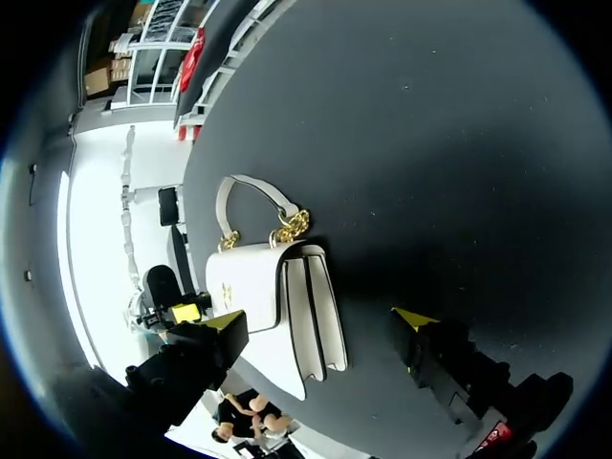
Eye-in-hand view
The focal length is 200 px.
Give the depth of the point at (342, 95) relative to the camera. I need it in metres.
0.13
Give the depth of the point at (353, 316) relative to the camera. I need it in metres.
0.15
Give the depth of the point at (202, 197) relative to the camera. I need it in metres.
0.40
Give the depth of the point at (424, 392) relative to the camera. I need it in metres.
0.11
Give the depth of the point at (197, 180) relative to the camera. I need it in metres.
0.42
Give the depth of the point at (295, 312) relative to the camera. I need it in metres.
0.14
